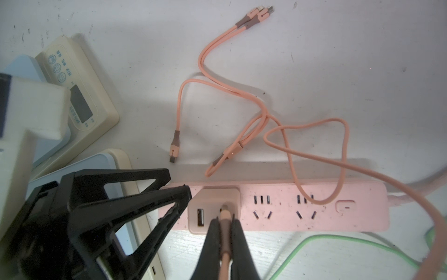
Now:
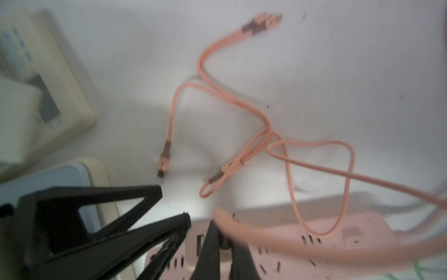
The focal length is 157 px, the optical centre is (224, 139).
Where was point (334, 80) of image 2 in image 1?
[328, 61]
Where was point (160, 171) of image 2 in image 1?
[171, 157]
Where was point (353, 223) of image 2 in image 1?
[350, 195]
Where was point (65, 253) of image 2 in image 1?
moved
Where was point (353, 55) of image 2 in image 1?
[346, 35]
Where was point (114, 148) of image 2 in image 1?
[134, 140]
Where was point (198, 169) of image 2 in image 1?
[203, 154]
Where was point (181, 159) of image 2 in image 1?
[188, 145]
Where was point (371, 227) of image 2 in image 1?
[368, 198]
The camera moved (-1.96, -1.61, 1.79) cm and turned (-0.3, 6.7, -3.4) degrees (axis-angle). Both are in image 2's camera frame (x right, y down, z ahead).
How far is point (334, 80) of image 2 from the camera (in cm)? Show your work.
Match in image 1: (328, 61)
Lens distortion: small, but non-square pixels can throw off triangulation
Depth ≈ 16.9 cm
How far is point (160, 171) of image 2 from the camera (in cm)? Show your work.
Match in image 1: (171, 157)
Lens distortion: small
Without the rotation = (171, 157) rotated by (0.3, -6.7, 3.4) degrees = (149, 153)
Parallax in y = 153 − 171 = -18 px
Pixels from centre = 153 − 139 = 14 px
Depth = (focal length × move down − pixels from centre × move ahead) ÷ parallax = (157 × (-1.61) − 14 × 1.79) ÷ (-18) = (-252.77 − 25.06) ÷ (-18) = -277.83 ÷ (-18) = 15.4 cm
